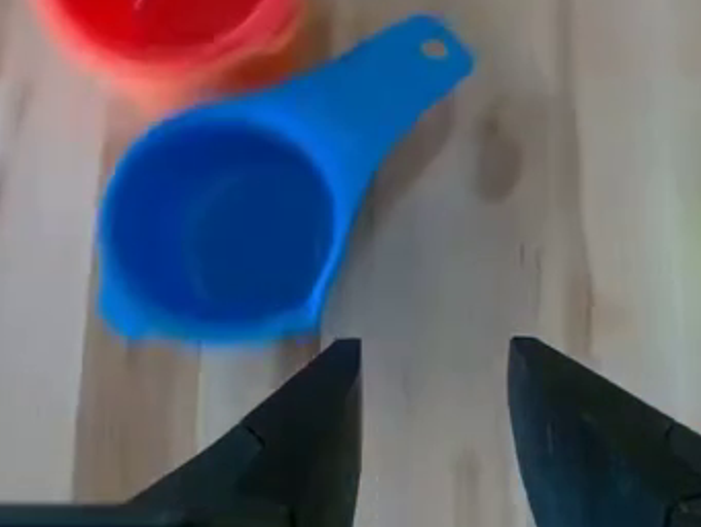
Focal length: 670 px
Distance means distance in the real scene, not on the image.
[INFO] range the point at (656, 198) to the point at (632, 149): 0.02 meters
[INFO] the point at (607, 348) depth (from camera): 0.24 meters
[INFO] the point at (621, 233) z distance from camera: 0.24 meters
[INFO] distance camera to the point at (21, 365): 0.25 meters
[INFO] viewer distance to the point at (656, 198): 0.25 meters
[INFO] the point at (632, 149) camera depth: 0.25 meters
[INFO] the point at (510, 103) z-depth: 0.25 meters
